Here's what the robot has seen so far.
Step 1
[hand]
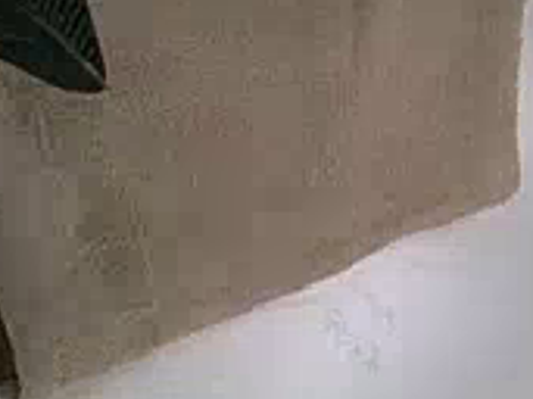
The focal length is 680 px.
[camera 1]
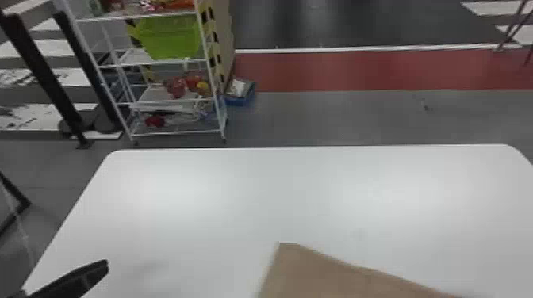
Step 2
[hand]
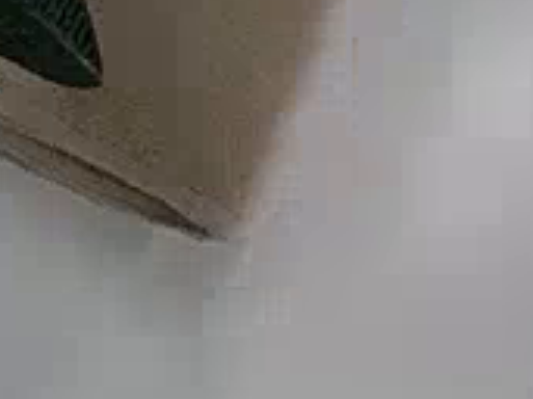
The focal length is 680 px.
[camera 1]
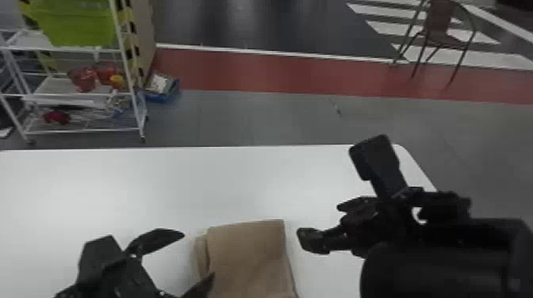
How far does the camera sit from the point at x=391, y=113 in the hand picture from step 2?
39.4 centimeters.
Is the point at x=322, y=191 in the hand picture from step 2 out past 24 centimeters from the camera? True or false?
True.
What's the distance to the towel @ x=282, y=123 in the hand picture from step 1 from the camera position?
34.9 centimeters.
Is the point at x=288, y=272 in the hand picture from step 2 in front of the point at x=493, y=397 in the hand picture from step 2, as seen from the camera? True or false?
True.
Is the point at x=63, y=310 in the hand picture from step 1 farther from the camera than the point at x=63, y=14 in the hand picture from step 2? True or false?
True.
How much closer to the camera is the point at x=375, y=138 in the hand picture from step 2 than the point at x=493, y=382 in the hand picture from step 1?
14.8 centimeters.
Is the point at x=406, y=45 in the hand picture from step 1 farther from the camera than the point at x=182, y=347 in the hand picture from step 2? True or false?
True.
